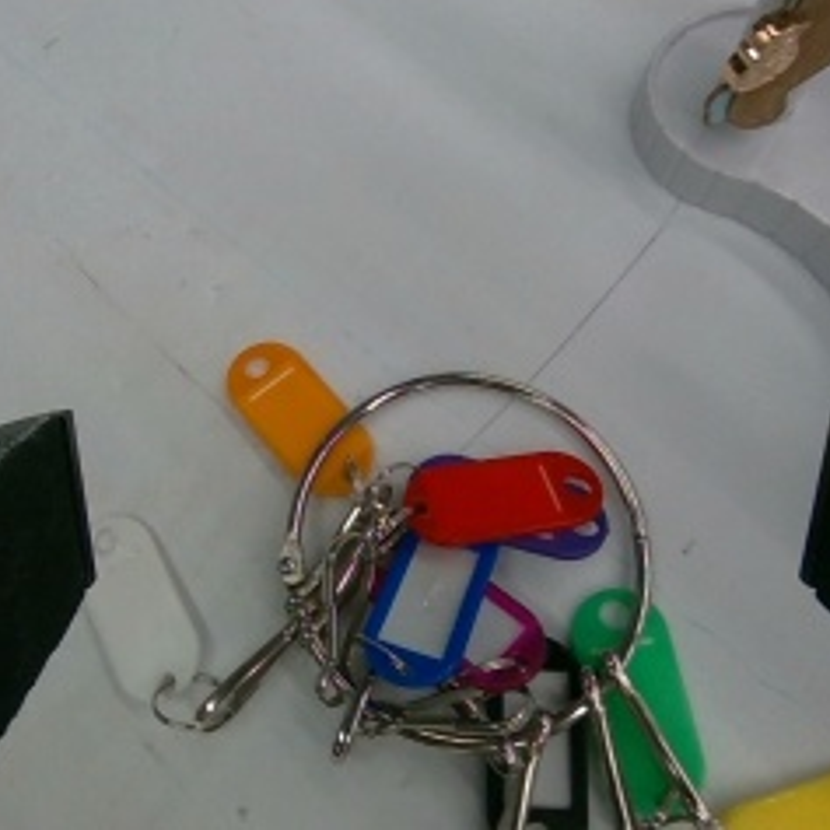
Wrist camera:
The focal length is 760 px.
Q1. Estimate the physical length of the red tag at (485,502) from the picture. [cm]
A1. 4.5 centimetres.

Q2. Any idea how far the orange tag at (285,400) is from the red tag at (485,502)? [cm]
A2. 5.9 centimetres.

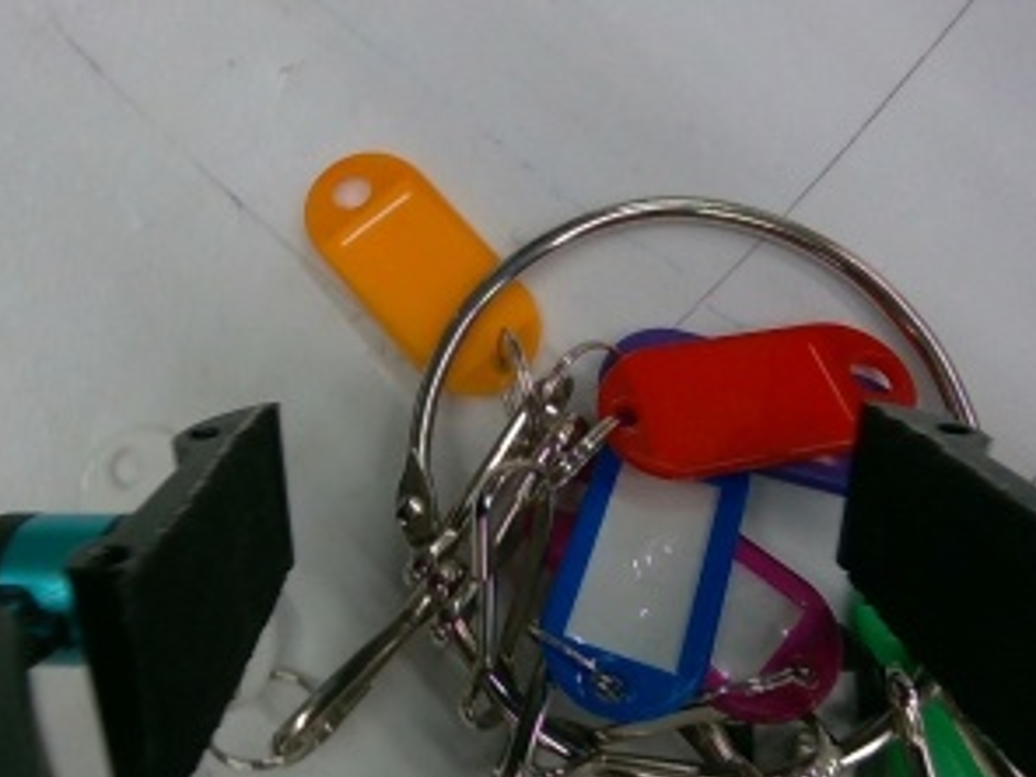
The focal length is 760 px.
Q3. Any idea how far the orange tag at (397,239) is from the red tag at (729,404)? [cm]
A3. 5.9 centimetres.

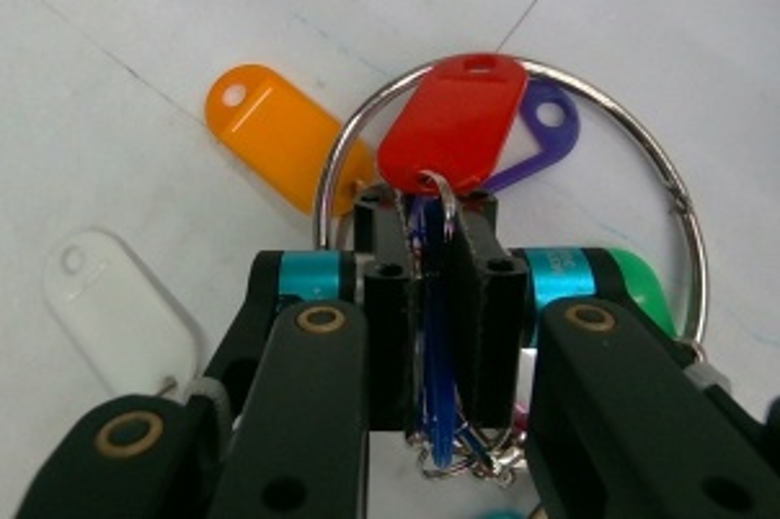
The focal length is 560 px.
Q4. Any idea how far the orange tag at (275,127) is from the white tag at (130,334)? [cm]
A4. 6.0 centimetres.

